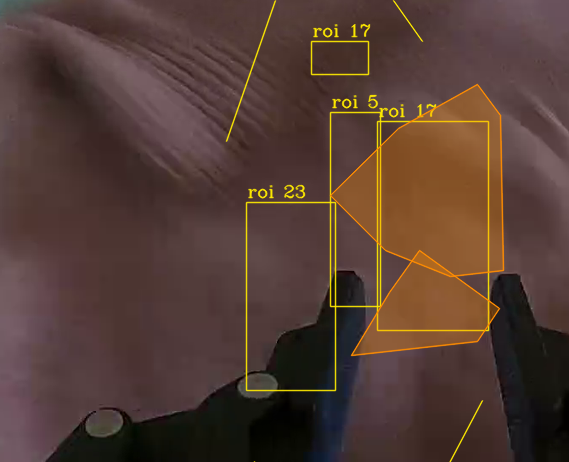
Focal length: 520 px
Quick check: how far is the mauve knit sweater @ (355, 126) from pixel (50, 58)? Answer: It's about 12.3cm.
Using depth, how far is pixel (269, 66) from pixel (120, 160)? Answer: I'd say 6.7cm.
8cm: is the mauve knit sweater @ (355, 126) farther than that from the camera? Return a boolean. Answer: True
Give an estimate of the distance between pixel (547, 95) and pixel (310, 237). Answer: Best guess: 12.7cm.
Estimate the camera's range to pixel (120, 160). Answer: Looks like 17.5cm.
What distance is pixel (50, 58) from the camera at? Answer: I'd estimate 18.3cm.
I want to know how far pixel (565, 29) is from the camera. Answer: Somewhere near 22.2cm.
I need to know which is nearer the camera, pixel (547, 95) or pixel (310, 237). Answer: It looks like pixel (310, 237) is nearer.
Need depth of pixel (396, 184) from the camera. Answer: Estimated at 18.4cm.
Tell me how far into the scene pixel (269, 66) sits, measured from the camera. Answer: It's 19.5cm away.
